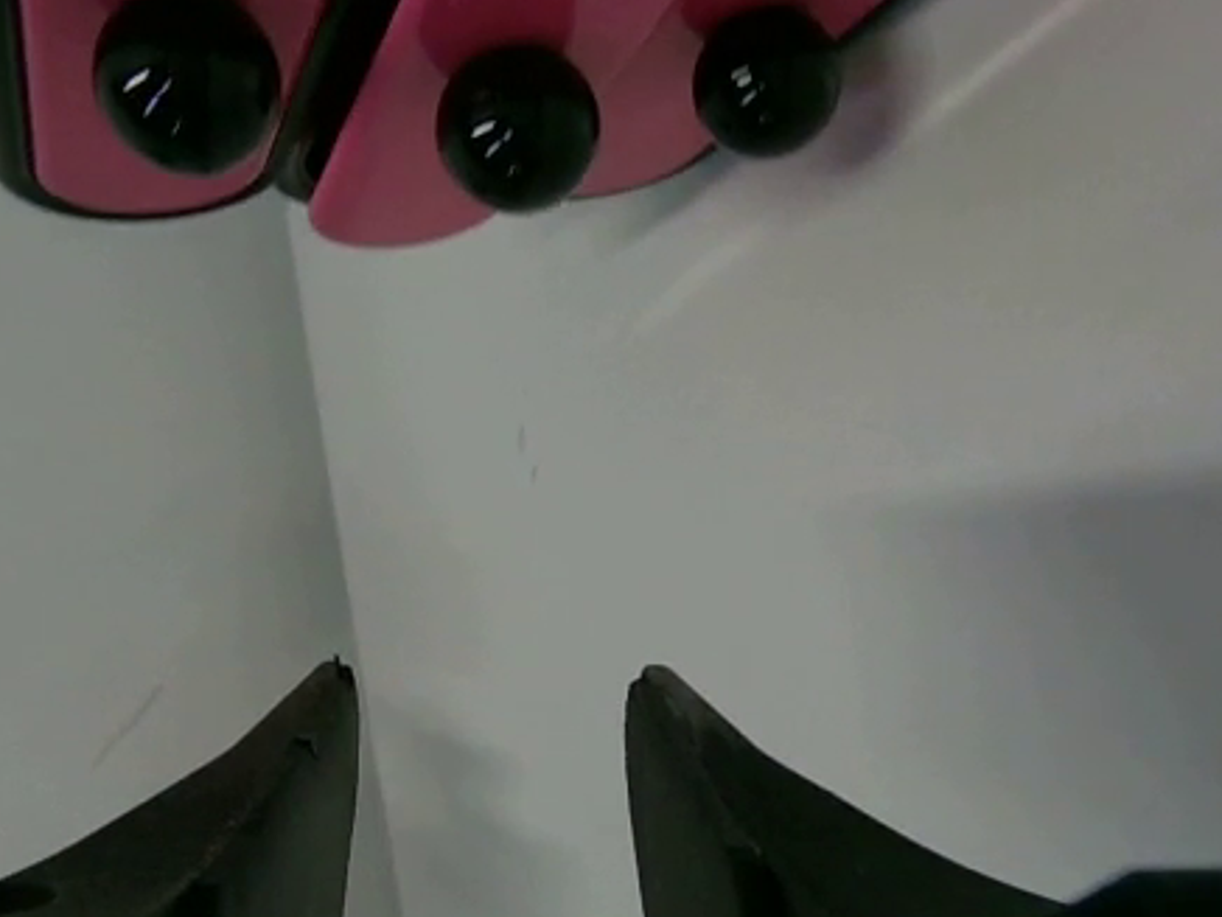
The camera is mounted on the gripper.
Question: Width of one of the knobs please.
Options: 29 millimetres | 46 millimetres | 19 millimetres | 12 millimetres
Answer: 29 millimetres

Question: How far off is the knobs from whoever took this picture?
Options: 197 millimetres | 102 millimetres | 53 millimetres | 378 millimetres
Answer: 197 millimetres

